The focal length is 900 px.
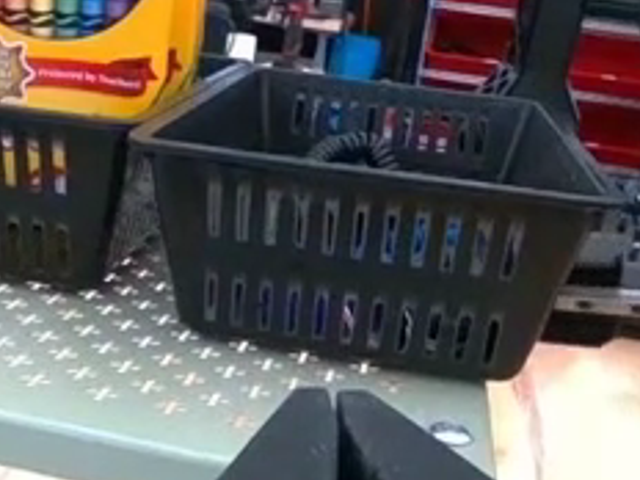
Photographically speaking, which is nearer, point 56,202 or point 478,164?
point 56,202

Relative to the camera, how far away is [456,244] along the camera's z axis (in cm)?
20.6

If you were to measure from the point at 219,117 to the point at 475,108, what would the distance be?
11.1 cm

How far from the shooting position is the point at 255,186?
205 millimetres

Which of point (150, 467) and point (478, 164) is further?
point (478, 164)

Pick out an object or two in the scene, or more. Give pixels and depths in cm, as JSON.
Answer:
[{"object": "crayon box", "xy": [64, 12], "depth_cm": 26.6}]

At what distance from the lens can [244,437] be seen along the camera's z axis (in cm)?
18.7

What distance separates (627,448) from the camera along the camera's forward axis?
53.0 centimetres

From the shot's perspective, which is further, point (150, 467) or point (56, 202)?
point (56, 202)

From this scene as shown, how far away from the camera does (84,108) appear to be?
0.28m

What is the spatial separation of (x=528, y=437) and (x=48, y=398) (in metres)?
0.39

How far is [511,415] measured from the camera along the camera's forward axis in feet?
1.80

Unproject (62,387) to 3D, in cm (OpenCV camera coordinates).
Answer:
(-5.8, 3.3, 19.6)

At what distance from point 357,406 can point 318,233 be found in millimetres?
113

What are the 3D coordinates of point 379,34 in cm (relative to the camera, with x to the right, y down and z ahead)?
(24.4, -87.5, 390.0)

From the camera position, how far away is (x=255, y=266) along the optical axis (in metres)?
0.22

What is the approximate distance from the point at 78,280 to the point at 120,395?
0.188 ft

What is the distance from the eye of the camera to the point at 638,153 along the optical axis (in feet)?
12.69
